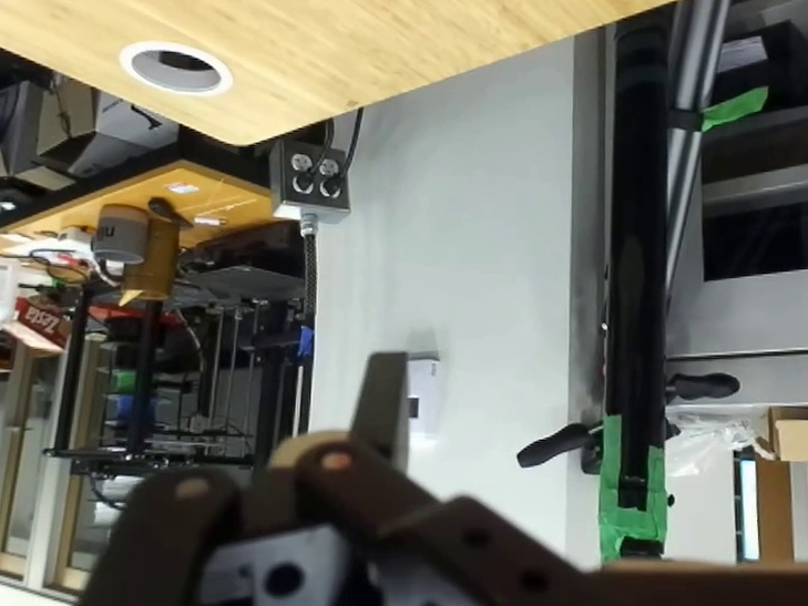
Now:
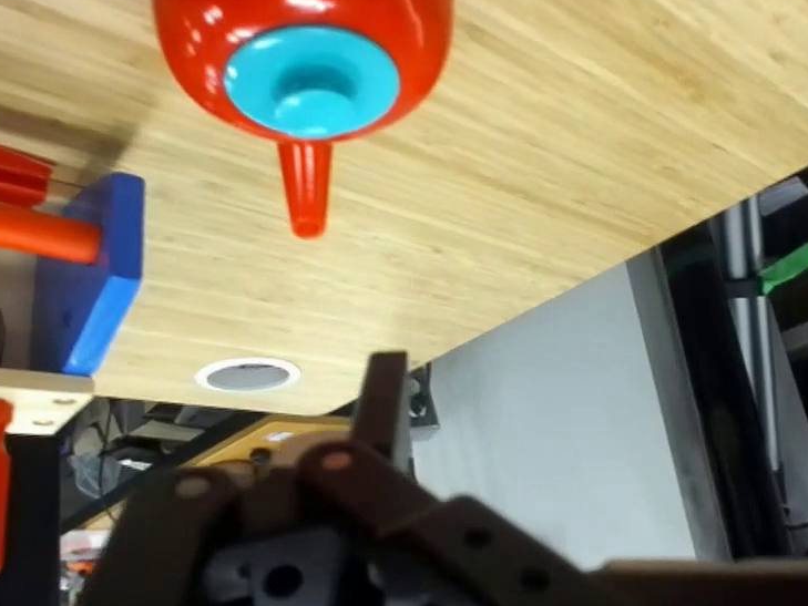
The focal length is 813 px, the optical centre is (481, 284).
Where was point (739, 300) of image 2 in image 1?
[677, 131]
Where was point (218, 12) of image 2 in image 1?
out of view
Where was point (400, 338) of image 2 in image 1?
[345, 64]
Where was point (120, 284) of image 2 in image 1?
out of view
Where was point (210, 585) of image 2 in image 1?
on the gripper
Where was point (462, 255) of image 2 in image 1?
out of view
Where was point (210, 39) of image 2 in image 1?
out of view
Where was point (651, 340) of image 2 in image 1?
[581, 160]
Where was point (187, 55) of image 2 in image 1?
out of view
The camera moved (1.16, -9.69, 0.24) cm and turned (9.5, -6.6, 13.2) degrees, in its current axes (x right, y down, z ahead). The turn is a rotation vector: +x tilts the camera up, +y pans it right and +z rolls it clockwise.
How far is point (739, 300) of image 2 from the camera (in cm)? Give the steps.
Match in image 1: (677, 131)
Lens distortion: small
With the camera's turn undone = (677, 131) rotated by (-9.5, 6.6, -13.2) degrees = (748, 212)
Disparity in y = 212 − 300 = -88 px
Pixels from centre = 212 − 284 = -72 px
Depth = (focal length × move down − pixels from centre × move ahead) / disparity = (813 × (-9.69) − (-72) × 0.24) / (-88) = (-7877.97 − (-17.28)) / (-88) = -7860.69 / (-88) = 89.3 cm
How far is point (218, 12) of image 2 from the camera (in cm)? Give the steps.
Match in image 1: out of view, so can't triangulate
Estimated depth ≈ 24.5 cm
